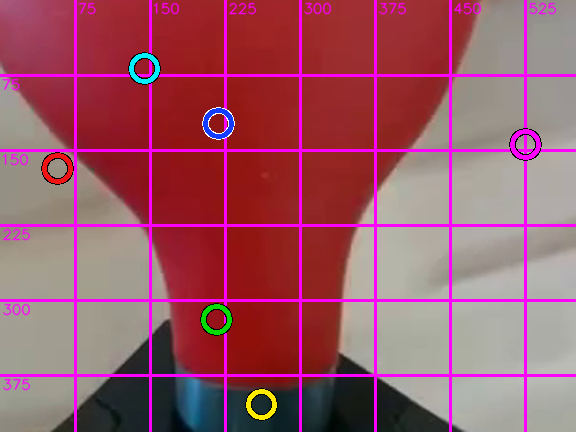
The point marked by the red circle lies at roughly 18 centimetres from the camera.
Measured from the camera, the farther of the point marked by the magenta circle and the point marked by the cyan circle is the point marked by the magenta circle.
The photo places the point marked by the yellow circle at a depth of 7 centimetres.
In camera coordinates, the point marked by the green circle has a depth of 7 centimetres.
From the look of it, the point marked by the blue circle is 6 centimetres from the camera.
